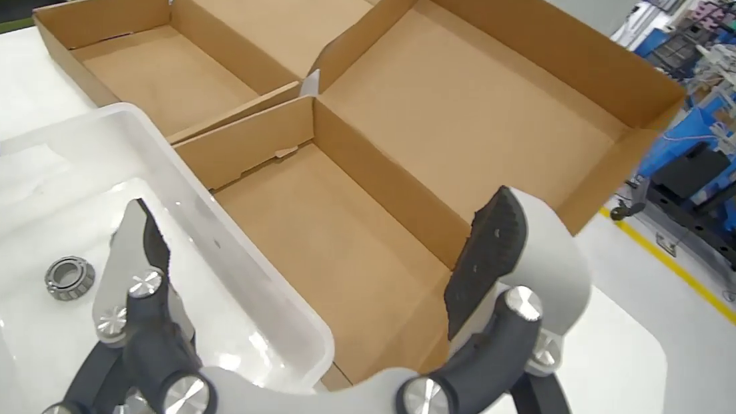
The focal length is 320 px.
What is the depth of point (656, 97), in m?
0.284
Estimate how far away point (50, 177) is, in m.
0.296
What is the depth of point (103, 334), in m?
0.078
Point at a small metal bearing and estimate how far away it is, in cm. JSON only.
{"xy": [69, 277], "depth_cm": 28.3}
